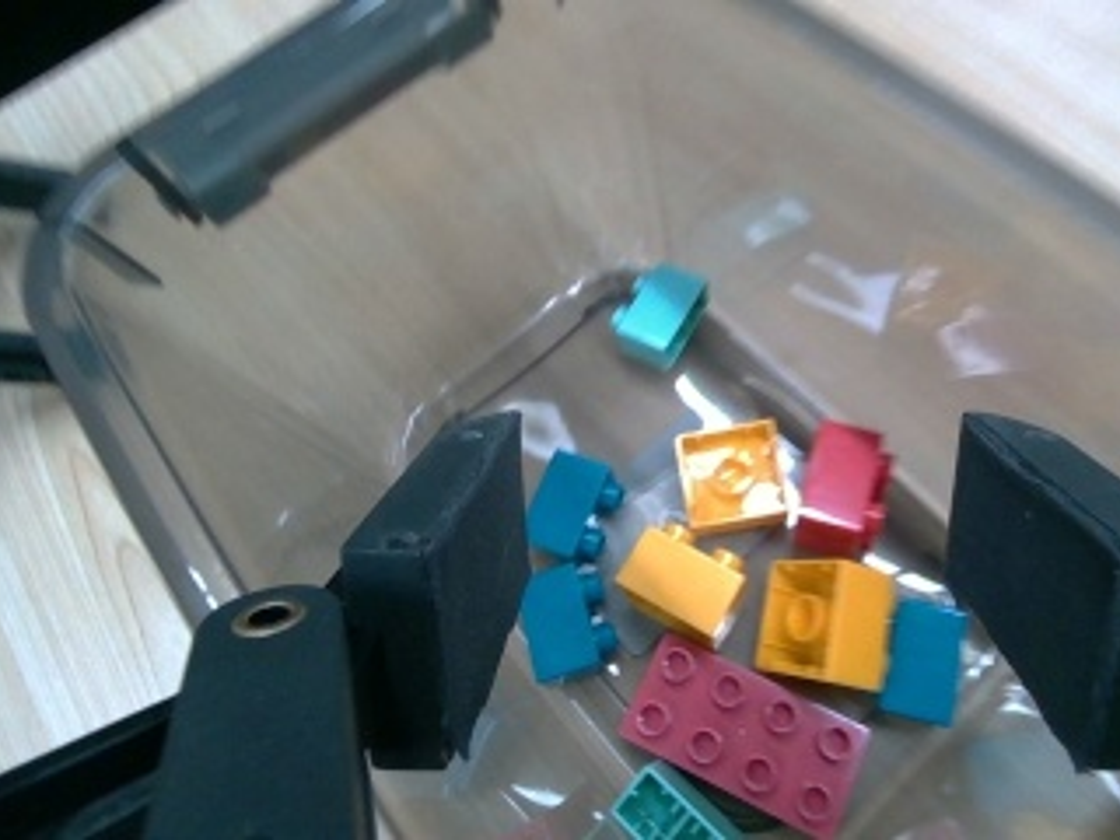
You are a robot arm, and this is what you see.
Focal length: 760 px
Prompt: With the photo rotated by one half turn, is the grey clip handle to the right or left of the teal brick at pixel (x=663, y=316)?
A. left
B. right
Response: B. right

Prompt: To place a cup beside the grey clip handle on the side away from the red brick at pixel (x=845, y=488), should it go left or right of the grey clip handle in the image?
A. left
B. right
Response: A. left

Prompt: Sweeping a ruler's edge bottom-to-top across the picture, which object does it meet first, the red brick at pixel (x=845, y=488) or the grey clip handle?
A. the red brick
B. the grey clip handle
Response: A. the red brick

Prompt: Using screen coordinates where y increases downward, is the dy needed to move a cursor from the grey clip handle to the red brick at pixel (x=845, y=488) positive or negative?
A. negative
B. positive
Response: B. positive

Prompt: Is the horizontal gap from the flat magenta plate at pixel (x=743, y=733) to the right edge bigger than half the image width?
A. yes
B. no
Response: B. no

